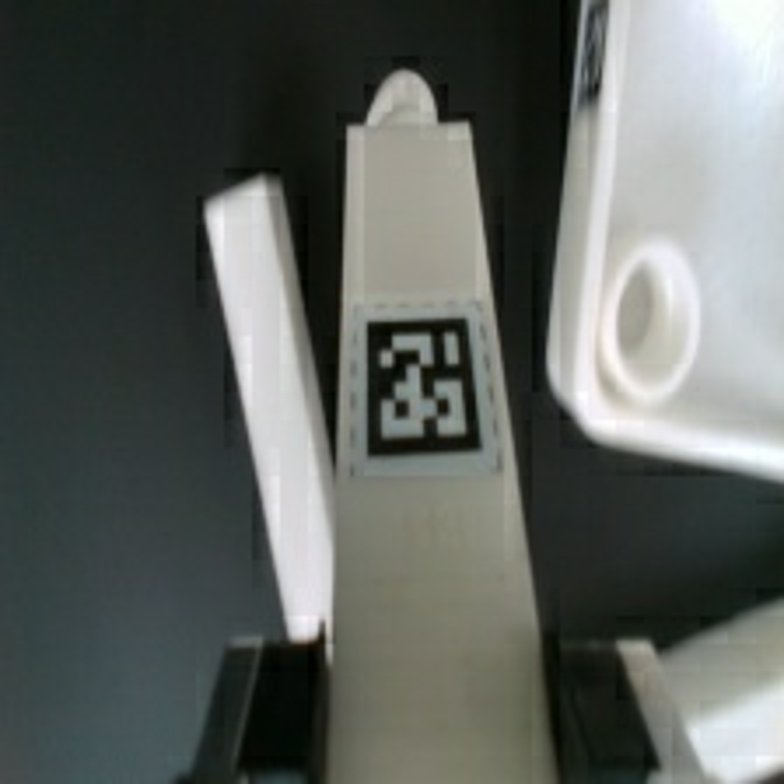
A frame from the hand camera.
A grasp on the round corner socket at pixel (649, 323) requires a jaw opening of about 3.4cm.
